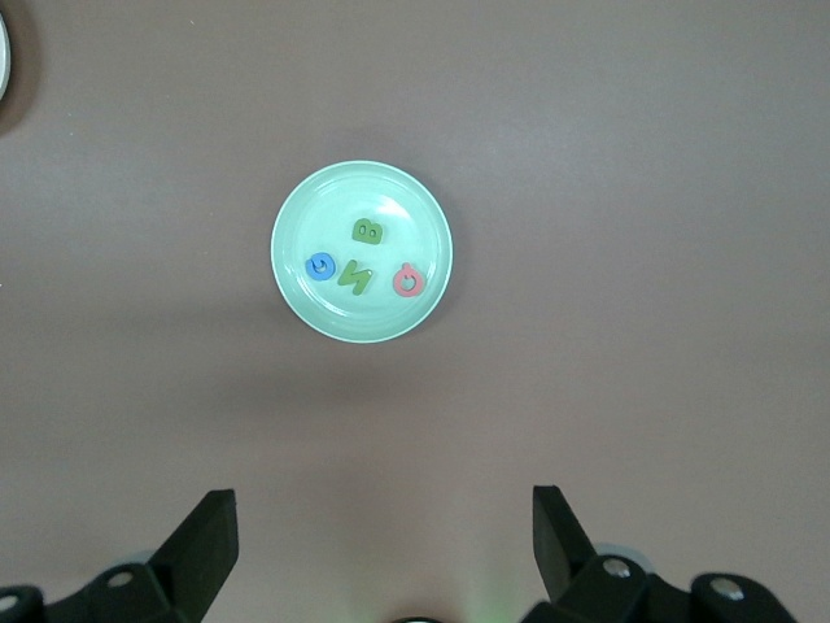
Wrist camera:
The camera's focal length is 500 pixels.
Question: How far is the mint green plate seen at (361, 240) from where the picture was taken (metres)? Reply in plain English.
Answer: The mint green plate lies at roughly 0.566m from the camera.

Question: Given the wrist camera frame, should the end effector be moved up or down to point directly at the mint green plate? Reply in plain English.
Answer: To point right at the mint green plate, the image-frame shift for the gripper is up.

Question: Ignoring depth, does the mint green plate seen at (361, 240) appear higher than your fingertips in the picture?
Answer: Yes.

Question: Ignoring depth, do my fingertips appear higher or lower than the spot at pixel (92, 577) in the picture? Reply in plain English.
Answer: In the picture, the fingertips appear higher than the spot at pixel (92, 577).

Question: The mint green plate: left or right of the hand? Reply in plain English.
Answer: To bring the tool in line with the mint green plate, nudge it left.

